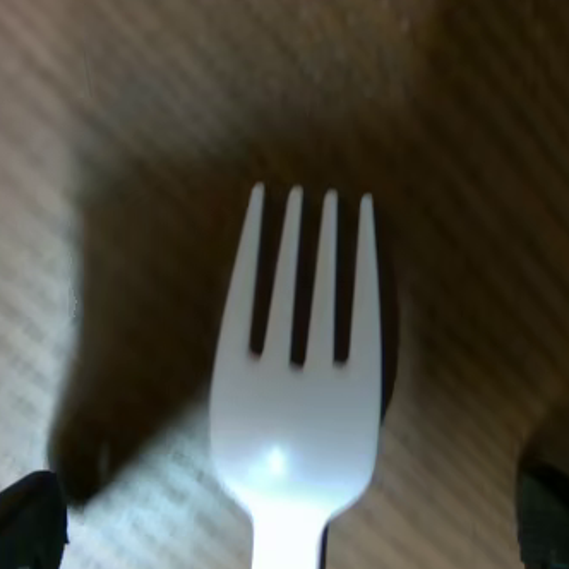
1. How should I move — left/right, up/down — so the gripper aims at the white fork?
0.1 cm to the left / 2.0 cm up
